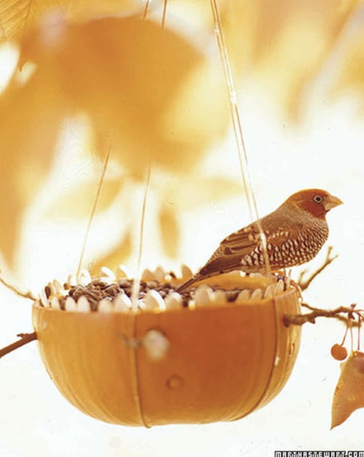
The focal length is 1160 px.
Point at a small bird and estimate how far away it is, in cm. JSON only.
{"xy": [281, 238], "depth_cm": 81.0}
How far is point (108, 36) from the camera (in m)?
1.041
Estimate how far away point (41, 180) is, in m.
1.062
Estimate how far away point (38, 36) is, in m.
1.043
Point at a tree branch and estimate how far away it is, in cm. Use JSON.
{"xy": [323, 314], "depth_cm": 67.0}
